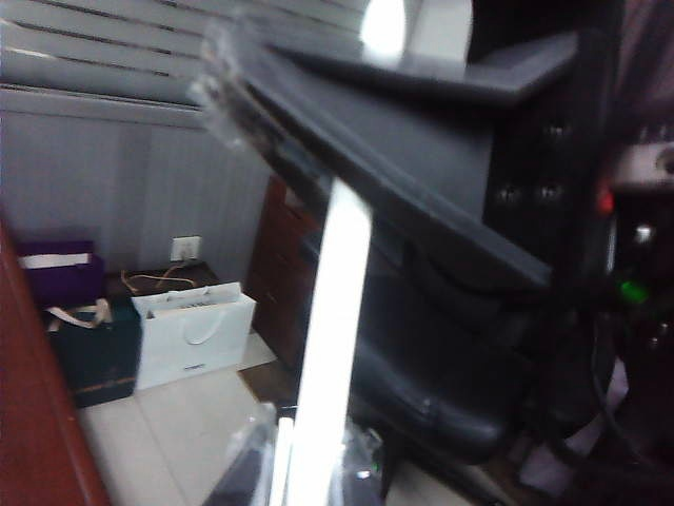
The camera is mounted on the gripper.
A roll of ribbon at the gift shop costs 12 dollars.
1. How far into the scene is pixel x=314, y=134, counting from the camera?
Around 0.092 m
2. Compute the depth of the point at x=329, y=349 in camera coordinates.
Around 0.093 m
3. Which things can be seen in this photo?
There are shopping bags, a purple box, a wall outlet, reddish-brown furniture, a black padded seat and some dark equipment.
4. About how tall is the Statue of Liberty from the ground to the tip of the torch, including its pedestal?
It is about 93 metres tall.
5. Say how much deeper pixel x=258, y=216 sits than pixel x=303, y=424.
Around 1.545 m
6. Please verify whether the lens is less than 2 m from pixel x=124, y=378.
Yep
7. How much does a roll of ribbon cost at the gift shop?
It costs 12 dollars.
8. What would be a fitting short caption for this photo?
Bags on an office floor
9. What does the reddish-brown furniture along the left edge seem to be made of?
It seems to be made of wood or a wood-look material.
